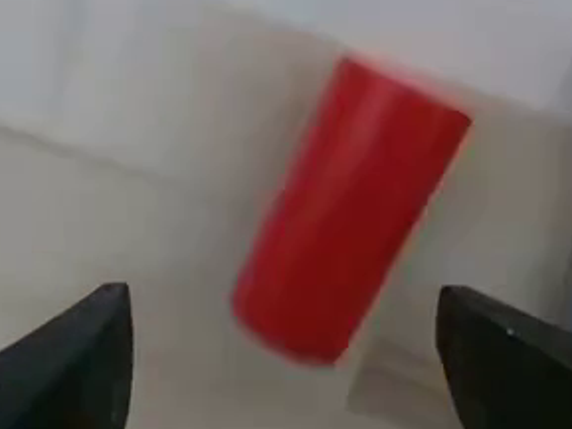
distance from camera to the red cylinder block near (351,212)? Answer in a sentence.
Relative to the camera, the red cylinder block near (351,212) sits at a depth of 134 millimeters.
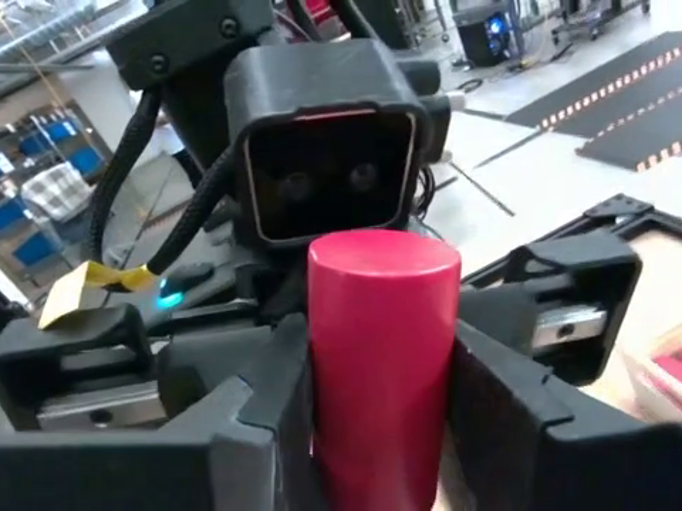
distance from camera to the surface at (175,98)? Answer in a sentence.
Relative to the camera, the surface at (175,98) sits at a depth of 159 millimeters.
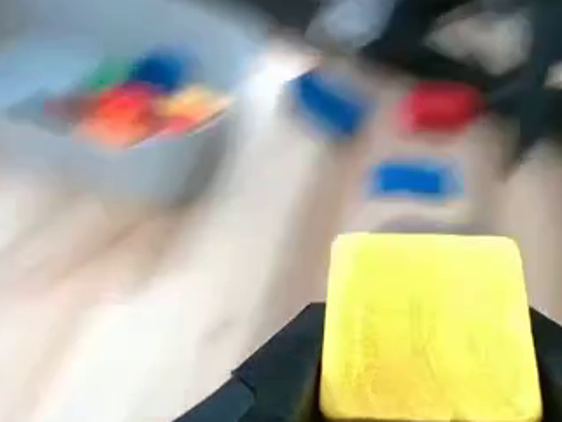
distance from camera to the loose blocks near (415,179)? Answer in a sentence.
Relative to the camera, the loose blocks near (415,179) sits at a depth of 464 millimeters.
